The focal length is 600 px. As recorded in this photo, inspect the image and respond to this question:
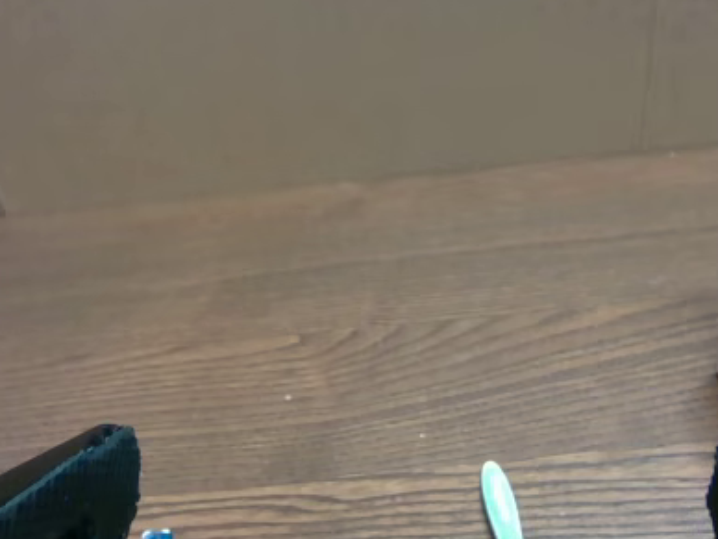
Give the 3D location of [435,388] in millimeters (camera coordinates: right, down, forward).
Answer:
(45, 69, 349)

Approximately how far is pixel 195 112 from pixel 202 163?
0.178 feet

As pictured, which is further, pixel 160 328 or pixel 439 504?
pixel 160 328

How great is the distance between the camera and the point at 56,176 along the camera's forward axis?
2.113 feet

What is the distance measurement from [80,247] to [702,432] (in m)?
0.532

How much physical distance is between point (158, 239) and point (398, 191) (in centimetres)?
22.8

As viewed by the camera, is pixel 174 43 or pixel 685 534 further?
pixel 174 43

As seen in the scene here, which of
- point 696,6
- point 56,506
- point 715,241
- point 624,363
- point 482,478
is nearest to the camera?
point 56,506

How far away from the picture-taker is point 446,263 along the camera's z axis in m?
0.462

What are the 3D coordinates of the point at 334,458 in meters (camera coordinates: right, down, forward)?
(-0.012, 0.098, 0.318)

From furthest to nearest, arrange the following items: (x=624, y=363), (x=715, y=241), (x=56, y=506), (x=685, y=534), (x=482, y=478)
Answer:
(x=715, y=241) → (x=624, y=363) → (x=482, y=478) → (x=685, y=534) → (x=56, y=506)

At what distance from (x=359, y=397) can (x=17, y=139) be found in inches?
18.72

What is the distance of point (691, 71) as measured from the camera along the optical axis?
0.541 meters

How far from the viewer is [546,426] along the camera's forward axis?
0.311 meters

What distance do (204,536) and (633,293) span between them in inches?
11.74

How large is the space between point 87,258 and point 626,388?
18.25 inches

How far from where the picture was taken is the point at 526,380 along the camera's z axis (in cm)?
34.3

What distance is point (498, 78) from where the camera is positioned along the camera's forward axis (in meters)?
0.556

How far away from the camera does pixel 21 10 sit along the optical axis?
553mm

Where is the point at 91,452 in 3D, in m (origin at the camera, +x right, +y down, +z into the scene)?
(-0.037, 0.025, 0.088)

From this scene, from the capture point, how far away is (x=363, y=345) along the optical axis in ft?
1.292

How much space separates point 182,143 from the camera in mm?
614
